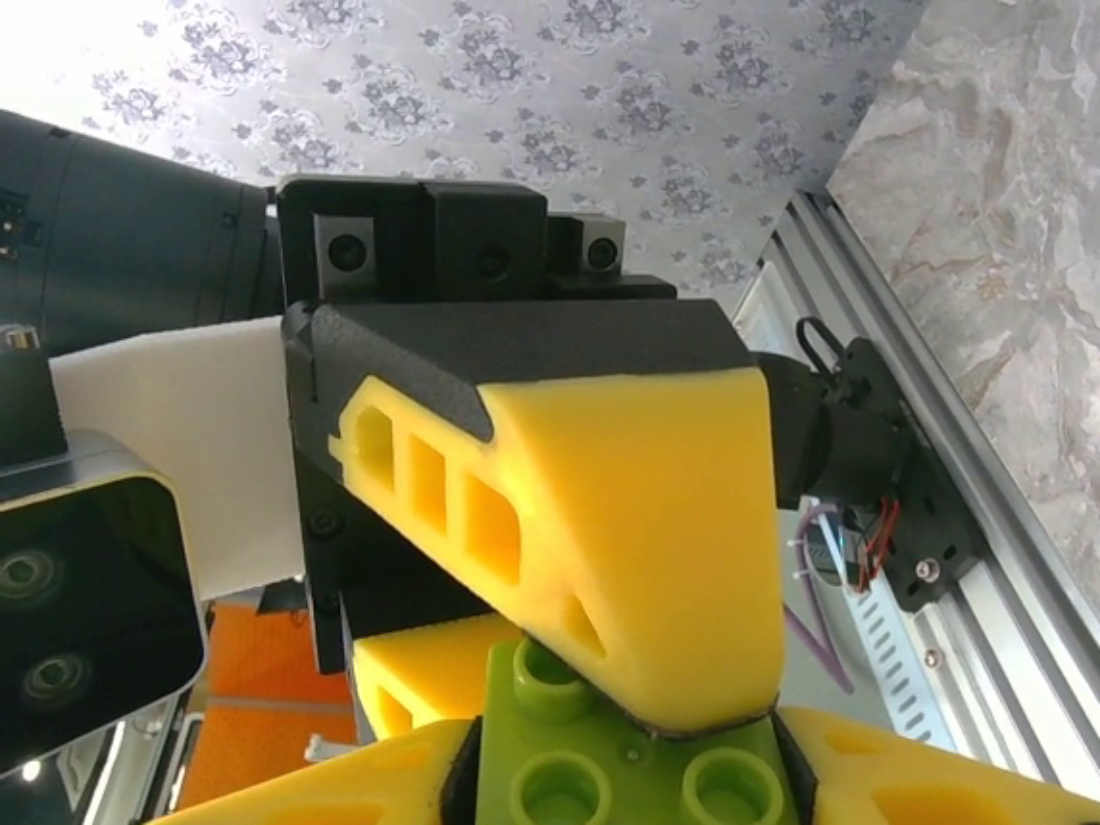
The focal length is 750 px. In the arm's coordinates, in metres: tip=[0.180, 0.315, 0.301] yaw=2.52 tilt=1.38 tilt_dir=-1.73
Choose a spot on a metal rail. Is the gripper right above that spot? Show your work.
Metal rail: at (995, 518)
Spot straight below the gripper: right of the picture
Gap right in the picture ≈ -0.155 m
Gap up in the picture ≈ 0.188 m
Picture right, in the arm's axes = (cos(yaw), sin(yaw)) = (cos(2.52), sin(2.52)) = (-0.813, 0.582)
Picture up, in the arm's axes = (-sin(yaw), cos(yaw)) = (-0.582, -0.813)
Move = gap right × picture right + gap up × picture up = -0.155 × (-0.813, 0.582) + 0.188 × (-0.582, -0.813) = (0.017, -0.243) m
Target = tip + move = (0.180, 0.315) + (0.017, -0.243) = (0.197, 0.072) m
Length of the move = √(0.017² + (-0.243)²) = 0.244 m
Lined up (within 0.02 m)? 0.244 ≥ 0.02, so no
